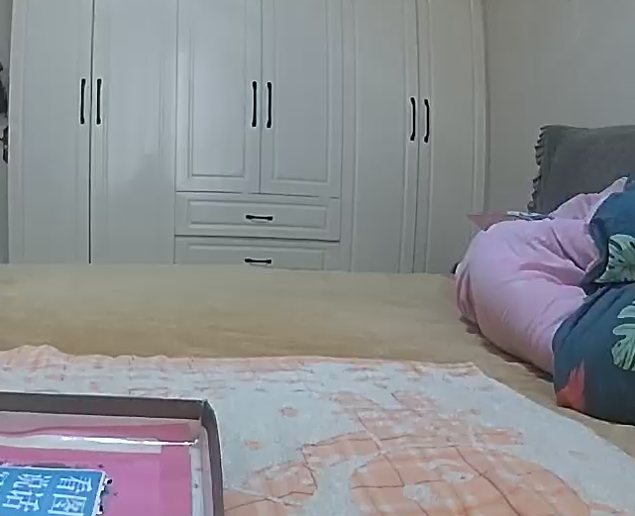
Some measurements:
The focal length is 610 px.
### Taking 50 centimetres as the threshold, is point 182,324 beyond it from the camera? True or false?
true

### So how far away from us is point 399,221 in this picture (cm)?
303 centimetres

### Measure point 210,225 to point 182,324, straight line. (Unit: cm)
188 centimetres

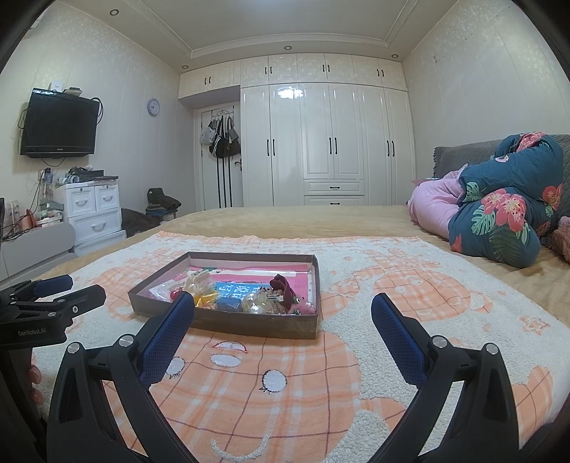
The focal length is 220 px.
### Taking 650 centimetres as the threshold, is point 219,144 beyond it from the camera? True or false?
false

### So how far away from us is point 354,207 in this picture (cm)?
167 centimetres

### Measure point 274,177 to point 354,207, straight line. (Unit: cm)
137 centimetres

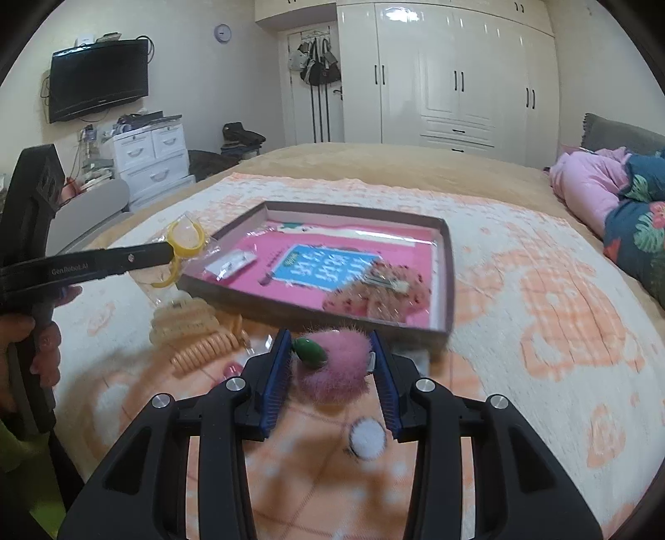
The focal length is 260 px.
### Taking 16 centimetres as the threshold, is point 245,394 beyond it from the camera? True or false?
false

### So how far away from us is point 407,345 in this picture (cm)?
19 centimetres

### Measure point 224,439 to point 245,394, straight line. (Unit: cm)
2 centimetres

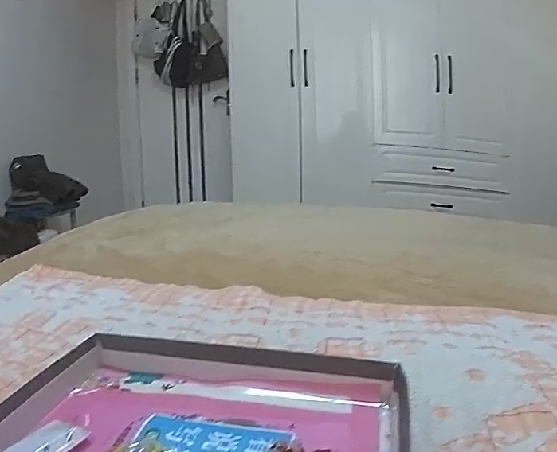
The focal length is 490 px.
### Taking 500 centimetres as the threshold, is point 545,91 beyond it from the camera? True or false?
false

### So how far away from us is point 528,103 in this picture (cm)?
246 centimetres

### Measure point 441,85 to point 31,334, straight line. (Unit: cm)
252 centimetres

